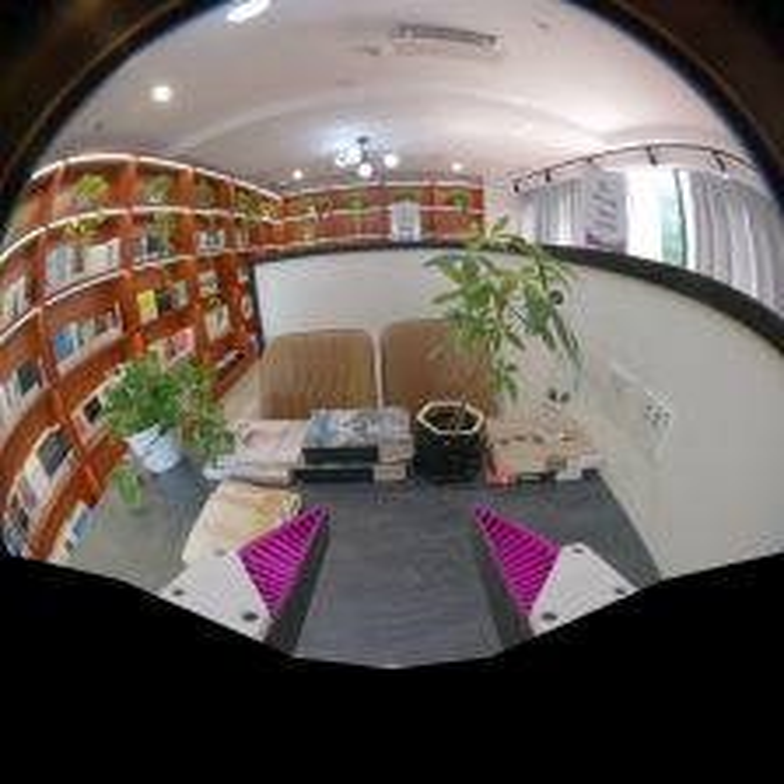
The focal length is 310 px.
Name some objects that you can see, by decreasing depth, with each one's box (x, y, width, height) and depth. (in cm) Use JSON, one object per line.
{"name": "potted plant", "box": [343, 192, 28, 42], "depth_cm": 408.6}
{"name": "potted plant", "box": [448, 189, 21, 25], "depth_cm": 397.6}
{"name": "ceiling light fixture", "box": [332, 136, 67, 42], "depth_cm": 206.1}
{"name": "potted plant", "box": [196, 178, 18, 28], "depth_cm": 197.3}
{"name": "brown leather chair", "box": [382, 318, 115, 98], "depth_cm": 113.9}
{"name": "brown leather chair", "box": [262, 329, 116, 91], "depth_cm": 105.8}
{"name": "book", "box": [301, 406, 112, 60], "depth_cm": 59.1}
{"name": "book", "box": [486, 416, 116, 67], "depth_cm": 57.1}
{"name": "book", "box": [294, 462, 116, 21], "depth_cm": 57.0}
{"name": "potted plant", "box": [102, 350, 132, 161], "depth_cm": 53.4}
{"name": "white wall socket", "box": [602, 364, 35, 63], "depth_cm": 47.4}
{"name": "book", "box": [182, 480, 119, 84], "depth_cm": 45.7}
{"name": "white banner", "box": [581, 164, 45, 88], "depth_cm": 44.9}

